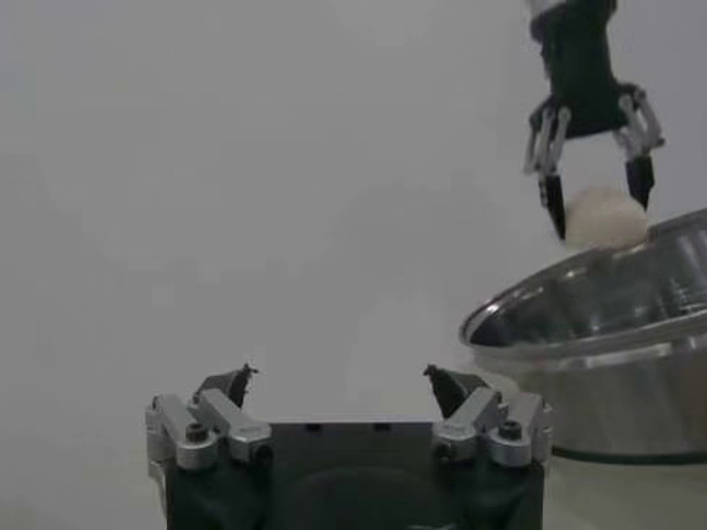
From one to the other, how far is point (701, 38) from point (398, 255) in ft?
2.053

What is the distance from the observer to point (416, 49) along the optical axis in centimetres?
63.6

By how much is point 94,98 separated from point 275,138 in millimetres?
219

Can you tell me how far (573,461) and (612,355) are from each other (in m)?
0.075

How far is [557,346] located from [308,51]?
1.590 ft

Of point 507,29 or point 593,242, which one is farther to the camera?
point 507,29

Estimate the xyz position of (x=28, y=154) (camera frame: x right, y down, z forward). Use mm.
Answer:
(-386, -131, 530)

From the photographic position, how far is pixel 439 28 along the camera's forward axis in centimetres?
64.4

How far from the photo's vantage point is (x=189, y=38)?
56.2 centimetres

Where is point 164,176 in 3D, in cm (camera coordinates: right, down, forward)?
(-22.8, -10.7, 55.7)

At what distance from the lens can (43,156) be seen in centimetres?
53.3

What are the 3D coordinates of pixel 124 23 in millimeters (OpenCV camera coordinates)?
(-273, -287, 545)

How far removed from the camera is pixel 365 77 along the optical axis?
618mm

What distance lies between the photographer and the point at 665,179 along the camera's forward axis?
2.525 feet

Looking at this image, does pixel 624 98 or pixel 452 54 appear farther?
pixel 452 54

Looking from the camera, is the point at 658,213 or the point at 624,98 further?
the point at 658,213

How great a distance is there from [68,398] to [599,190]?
62.7 centimetres

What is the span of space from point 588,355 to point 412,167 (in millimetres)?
415

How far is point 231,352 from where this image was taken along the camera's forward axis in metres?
0.584

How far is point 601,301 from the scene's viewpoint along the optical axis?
0.487m

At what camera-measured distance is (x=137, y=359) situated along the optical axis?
1.849 feet
